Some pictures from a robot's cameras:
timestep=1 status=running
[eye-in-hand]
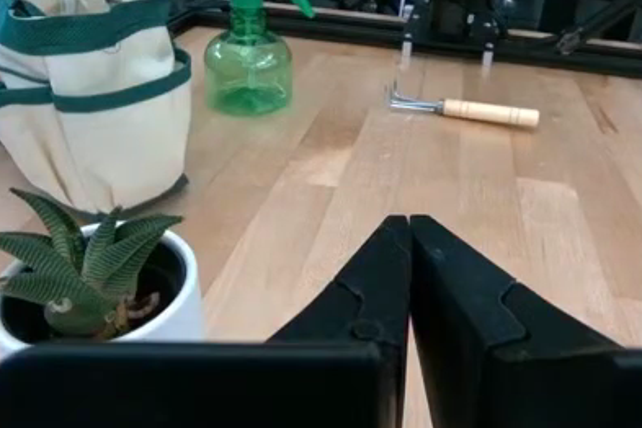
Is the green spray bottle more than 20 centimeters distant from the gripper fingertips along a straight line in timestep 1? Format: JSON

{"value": true}

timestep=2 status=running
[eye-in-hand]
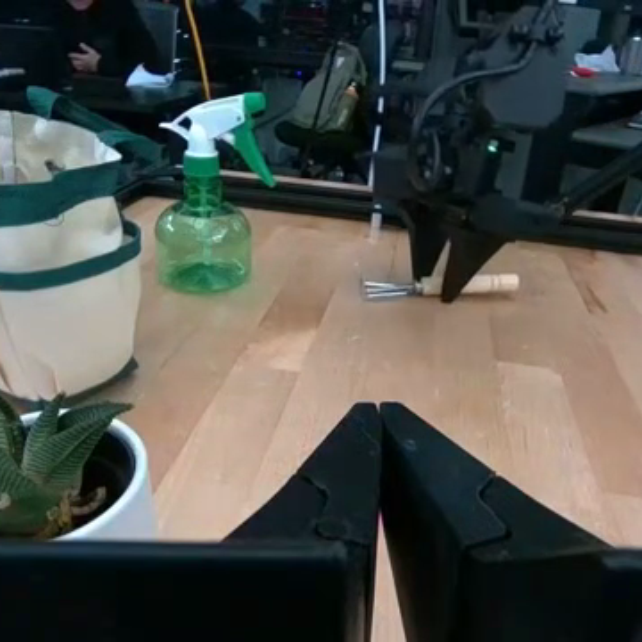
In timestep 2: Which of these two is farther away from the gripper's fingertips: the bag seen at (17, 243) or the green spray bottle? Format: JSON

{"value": "green spray bottle"}

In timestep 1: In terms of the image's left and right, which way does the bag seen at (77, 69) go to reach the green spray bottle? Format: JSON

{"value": "right"}

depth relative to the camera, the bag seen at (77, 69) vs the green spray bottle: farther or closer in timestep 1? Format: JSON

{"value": "closer"}

